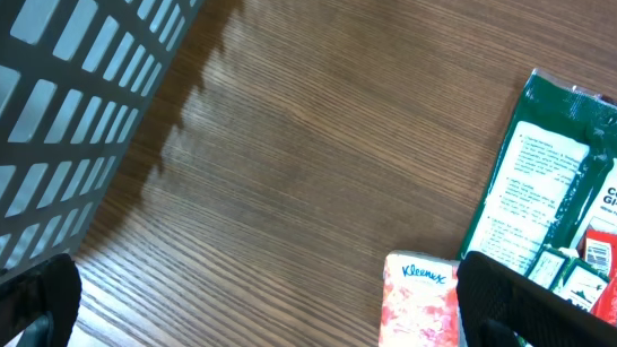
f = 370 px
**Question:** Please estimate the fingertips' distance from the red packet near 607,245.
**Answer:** ~0.305 meters

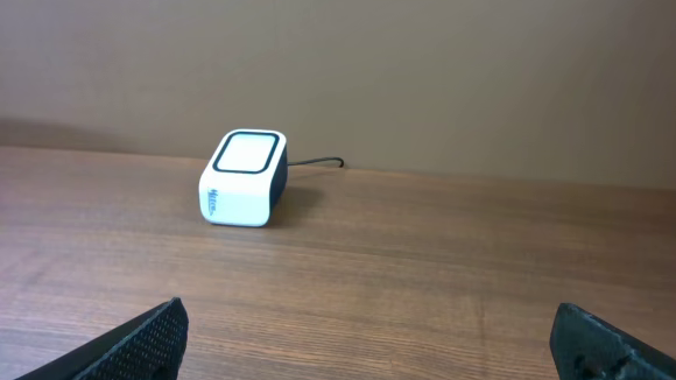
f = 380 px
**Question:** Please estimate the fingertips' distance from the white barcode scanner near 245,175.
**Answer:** ~0.392 meters

